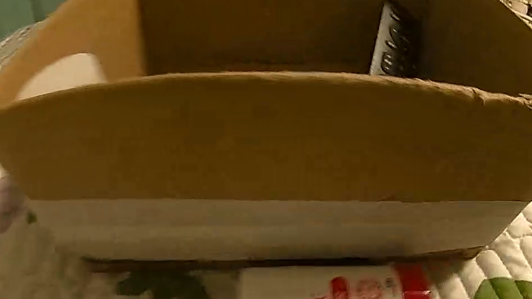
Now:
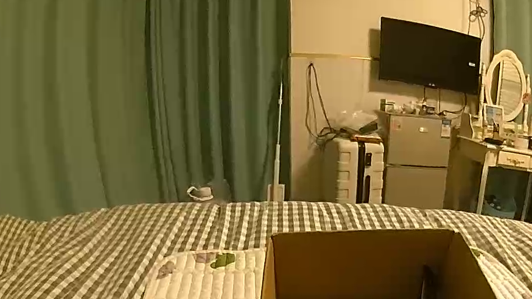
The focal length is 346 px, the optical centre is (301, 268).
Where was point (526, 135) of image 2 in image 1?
[525, 2]
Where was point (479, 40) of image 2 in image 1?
out of view
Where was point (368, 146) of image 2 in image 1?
out of view
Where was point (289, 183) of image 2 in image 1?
hidden
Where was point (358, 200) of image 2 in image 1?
hidden
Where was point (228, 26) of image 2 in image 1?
out of view
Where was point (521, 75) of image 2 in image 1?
out of view
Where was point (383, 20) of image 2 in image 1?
out of view
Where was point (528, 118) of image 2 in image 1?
out of view
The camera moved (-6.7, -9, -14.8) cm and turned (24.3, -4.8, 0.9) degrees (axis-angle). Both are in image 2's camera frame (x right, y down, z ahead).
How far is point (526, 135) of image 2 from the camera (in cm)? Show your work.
Match in image 1: (525, 2)
Lens distortion: too large to triangulate
Depth: about 185.5 cm
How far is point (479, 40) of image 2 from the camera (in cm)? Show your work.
Match in image 1: out of view, so can't triangulate
Depth: about 171.7 cm
